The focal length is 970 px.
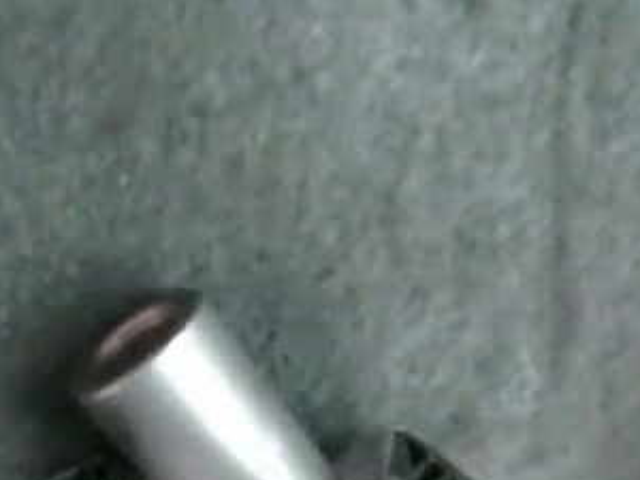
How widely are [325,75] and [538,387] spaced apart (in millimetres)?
60

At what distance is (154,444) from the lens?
11.0cm

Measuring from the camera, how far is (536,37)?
0.466ft

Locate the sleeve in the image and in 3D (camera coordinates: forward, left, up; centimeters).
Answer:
(216, 442), at (11.2, 1.2, -2.4)

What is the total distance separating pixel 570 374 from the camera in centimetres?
15.6

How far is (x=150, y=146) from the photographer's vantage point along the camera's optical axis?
0.124 meters

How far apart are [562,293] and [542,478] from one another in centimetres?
3.1

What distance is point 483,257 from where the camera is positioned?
146 mm

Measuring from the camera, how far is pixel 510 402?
0.502 ft

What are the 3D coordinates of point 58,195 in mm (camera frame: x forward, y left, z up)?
(121, 33, 6)

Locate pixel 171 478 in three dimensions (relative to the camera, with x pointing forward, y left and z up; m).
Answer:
(0.113, 0.018, -0.028)

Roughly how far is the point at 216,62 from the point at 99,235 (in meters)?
0.027

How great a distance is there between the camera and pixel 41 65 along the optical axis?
11.7cm

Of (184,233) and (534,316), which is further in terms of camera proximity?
(534,316)

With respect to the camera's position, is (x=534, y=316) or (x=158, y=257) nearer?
(x=158, y=257)

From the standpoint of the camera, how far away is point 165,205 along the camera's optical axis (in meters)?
0.127
